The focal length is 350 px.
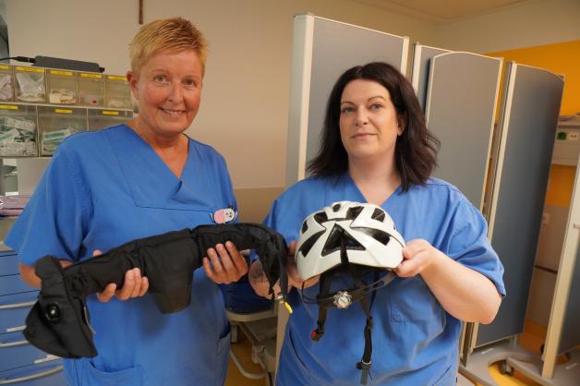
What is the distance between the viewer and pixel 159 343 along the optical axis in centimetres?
102

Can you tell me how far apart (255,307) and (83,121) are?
5.42 ft

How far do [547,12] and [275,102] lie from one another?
2.57m

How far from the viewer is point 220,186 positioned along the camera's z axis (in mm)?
1175

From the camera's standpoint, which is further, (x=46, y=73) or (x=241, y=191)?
(x=241, y=191)

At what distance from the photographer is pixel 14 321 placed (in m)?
1.82

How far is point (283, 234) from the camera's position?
114 cm

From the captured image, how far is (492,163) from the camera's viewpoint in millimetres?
2250

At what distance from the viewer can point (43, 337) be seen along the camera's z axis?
2.43ft

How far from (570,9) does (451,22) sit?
1.24m

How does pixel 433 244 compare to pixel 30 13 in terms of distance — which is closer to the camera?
pixel 433 244

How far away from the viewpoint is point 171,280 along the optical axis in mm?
903

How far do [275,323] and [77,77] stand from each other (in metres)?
2.11

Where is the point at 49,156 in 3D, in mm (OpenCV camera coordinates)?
(-1449, -220, 2111)

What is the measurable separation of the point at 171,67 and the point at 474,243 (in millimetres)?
987

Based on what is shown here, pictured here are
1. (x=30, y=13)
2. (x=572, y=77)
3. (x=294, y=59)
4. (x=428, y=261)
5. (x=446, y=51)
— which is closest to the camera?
(x=428, y=261)

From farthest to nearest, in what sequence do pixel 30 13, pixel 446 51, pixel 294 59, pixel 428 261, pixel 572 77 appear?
pixel 572 77 → pixel 30 13 → pixel 446 51 → pixel 294 59 → pixel 428 261

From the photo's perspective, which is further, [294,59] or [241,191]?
[241,191]

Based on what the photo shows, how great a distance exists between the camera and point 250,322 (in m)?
2.62

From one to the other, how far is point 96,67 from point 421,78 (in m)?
1.93

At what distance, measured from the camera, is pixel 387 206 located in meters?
1.08

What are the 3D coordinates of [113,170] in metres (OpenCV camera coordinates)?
(-0.50, -0.06, 0.98)

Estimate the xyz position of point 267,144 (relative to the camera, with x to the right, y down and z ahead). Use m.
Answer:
(-0.21, -0.46, 3.32)
